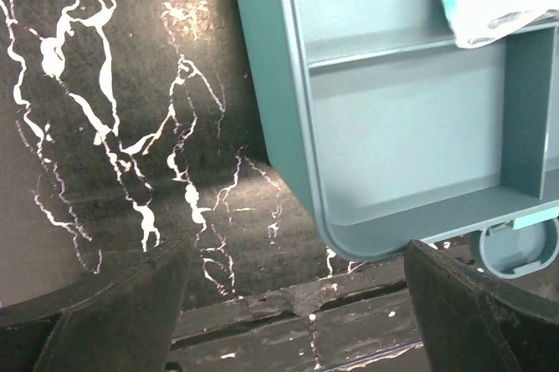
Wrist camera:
Question: Which image direction, right or left, takes a centred tool away from the inner tray at 419,127?
Answer: left

Question: Is the inner tray at 419,127 closer to the image's right edge than to its left edge?
Answer: yes

